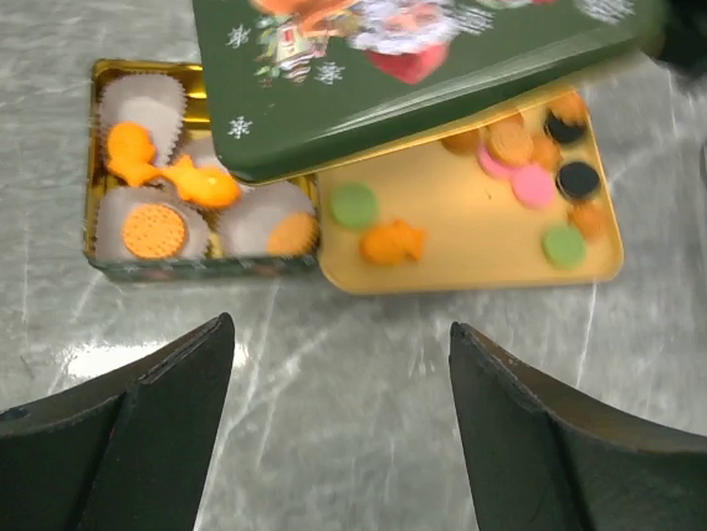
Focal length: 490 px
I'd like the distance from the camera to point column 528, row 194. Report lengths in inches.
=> 18.9 inches
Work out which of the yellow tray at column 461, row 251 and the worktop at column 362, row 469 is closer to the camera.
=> the worktop
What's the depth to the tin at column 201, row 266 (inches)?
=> 14.3 inches
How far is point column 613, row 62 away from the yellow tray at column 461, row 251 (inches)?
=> 11.5 inches
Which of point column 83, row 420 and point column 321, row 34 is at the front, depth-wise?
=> point column 83, row 420
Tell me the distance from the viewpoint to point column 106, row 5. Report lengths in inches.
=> 17.9 inches
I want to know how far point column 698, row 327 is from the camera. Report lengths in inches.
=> 19.2 inches
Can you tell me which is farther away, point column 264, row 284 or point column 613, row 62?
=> point column 264, row 284
